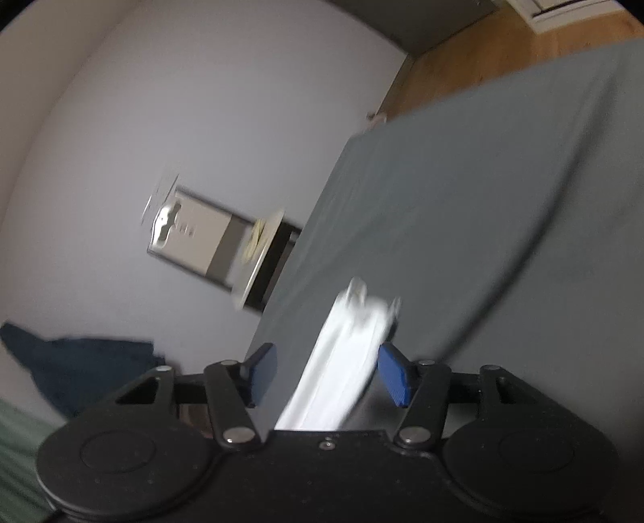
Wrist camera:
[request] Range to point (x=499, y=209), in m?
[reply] About 0.179 meters.
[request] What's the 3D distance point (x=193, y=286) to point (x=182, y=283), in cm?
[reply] They're about 6.9 centimeters apart.
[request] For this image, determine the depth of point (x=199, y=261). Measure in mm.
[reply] It's about 1526 millimeters away.
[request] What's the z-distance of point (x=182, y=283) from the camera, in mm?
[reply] It's about 1559 millimeters away.
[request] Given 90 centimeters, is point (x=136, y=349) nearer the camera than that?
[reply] no
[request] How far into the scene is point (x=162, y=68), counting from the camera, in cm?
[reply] That's 130.7 centimeters.
